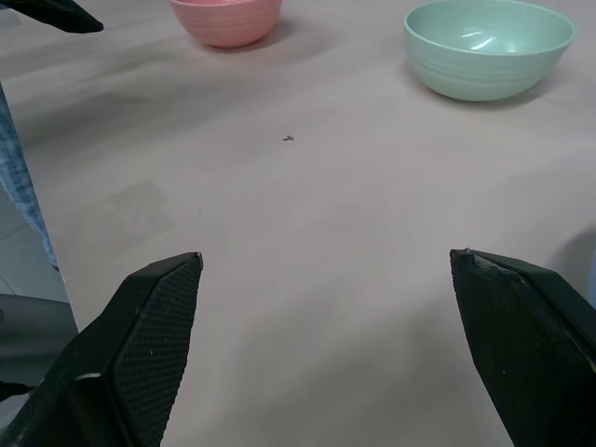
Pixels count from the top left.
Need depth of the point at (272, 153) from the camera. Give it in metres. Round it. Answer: 0.28m
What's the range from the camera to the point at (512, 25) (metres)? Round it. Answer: 0.32m
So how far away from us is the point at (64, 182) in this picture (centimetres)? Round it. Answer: 27cm
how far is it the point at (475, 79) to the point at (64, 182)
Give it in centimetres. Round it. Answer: 31cm
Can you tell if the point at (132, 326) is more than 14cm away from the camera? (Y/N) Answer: N
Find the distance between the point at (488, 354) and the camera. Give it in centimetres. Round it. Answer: 8cm
